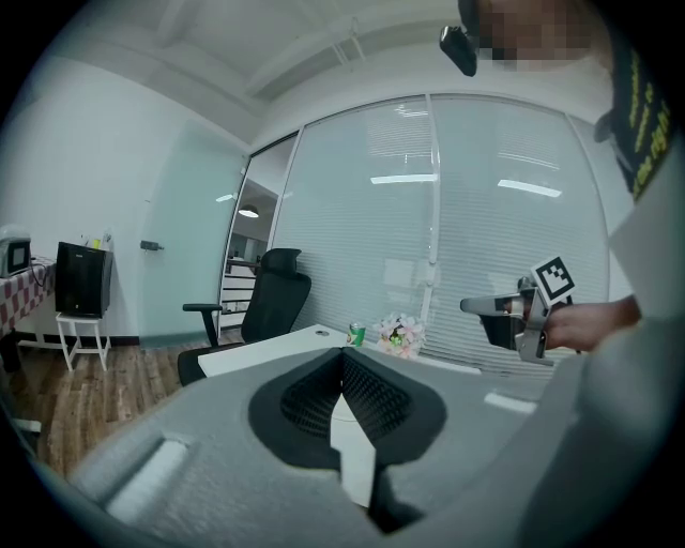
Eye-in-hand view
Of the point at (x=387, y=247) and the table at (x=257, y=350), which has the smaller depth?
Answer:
the table at (x=257, y=350)
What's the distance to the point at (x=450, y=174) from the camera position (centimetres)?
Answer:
67.1 centimeters
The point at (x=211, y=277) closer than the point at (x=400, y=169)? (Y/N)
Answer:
N
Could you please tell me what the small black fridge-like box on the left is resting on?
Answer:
It is resting on a small white stand with legs.
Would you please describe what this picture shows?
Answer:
A fisheye view past a gripper's dark textured fingers shows an office-like room with frosted glass panels, a white table, flowers, and a person holding a device with a black-and-white square marker.
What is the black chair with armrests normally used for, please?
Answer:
It is normally used for sitting on, such as when working at a desk.
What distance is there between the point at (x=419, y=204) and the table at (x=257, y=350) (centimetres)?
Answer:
94.4 centimeters
